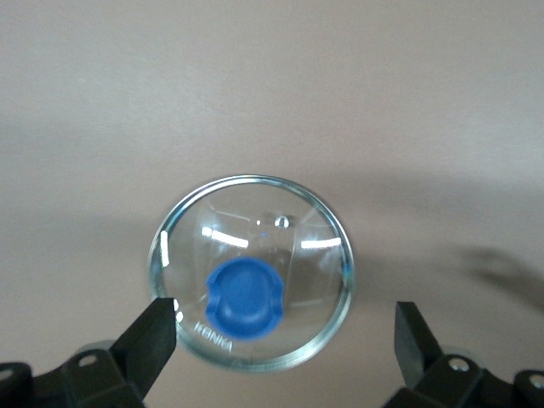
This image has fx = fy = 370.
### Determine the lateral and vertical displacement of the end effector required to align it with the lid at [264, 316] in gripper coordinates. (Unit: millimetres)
left by 20 millimetres / down by 37 millimetres

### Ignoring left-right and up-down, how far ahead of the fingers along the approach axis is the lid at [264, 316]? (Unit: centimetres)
8.6 centimetres

